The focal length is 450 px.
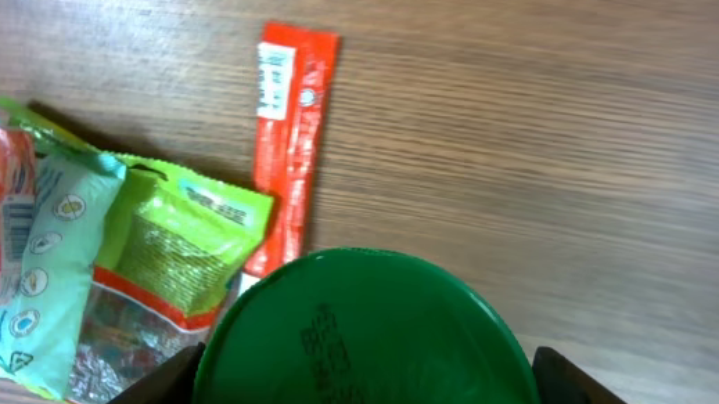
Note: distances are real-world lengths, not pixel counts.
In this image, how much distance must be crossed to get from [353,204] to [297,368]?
0.158 m

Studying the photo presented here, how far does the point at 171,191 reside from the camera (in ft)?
0.732

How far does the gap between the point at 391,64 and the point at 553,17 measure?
0.075 m

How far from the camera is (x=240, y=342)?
77mm

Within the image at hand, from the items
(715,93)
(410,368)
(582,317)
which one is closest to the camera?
(410,368)

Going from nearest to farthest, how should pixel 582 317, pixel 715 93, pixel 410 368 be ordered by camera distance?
pixel 410 368 < pixel 715 93 < pixel 582 317

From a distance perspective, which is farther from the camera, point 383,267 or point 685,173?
point 685,173

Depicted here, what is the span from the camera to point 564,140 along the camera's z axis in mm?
212

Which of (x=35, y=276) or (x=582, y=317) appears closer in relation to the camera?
(x=35, y=276)

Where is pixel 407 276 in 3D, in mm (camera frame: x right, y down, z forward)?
(9, 13, 80)

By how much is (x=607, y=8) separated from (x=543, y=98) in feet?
0.152

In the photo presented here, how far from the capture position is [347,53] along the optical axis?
211mm

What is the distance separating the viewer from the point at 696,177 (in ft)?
0.693

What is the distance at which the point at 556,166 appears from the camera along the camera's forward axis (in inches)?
8.51

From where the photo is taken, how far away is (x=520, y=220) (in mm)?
225

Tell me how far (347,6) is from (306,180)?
0.273 ft

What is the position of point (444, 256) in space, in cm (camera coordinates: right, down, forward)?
(4.4, 2.9, 23.4)

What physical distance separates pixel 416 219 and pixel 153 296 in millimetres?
144

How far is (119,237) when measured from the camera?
0.772ft

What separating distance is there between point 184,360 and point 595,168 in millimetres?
202

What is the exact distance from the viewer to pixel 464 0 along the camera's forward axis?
0.658 feet

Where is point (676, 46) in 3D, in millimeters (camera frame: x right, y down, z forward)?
(143, -70, 197)
